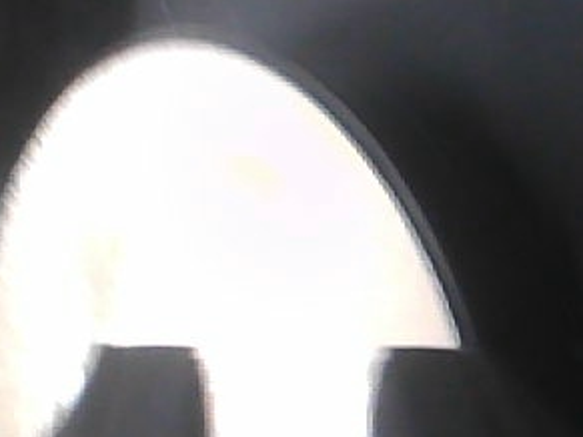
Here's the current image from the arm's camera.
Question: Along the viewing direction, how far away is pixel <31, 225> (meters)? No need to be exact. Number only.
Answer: 0.32

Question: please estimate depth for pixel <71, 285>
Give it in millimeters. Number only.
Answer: 315

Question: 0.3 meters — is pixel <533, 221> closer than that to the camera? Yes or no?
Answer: yes

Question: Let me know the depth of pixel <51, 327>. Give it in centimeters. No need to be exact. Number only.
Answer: 32

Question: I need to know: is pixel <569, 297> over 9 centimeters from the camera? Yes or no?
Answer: yes

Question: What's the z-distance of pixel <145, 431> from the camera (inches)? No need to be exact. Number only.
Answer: 3

